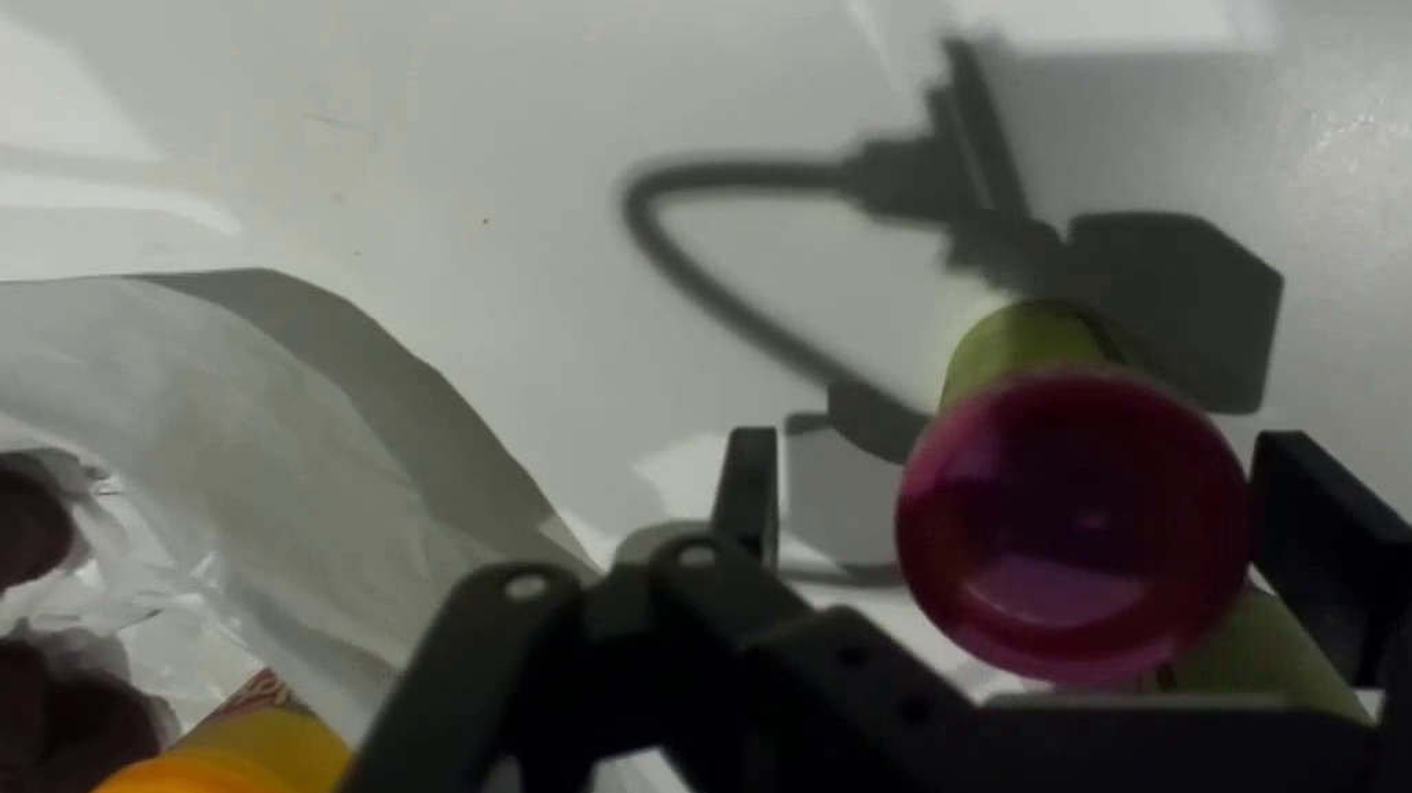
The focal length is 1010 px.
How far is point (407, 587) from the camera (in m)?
0.183
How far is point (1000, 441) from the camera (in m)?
0.148
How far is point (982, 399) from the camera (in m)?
0.148
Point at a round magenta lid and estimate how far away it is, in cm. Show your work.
Position in the image: (1073, 492)
Edge pixels: (897, 527), (1246, 527)
Size in pixels = 1246 − 897 = 349 px
Real size ≈ 5.1 cm
Distance = focal length × real size / size in pixels = 1010 × 5.1 / 349 = 14.8 cm
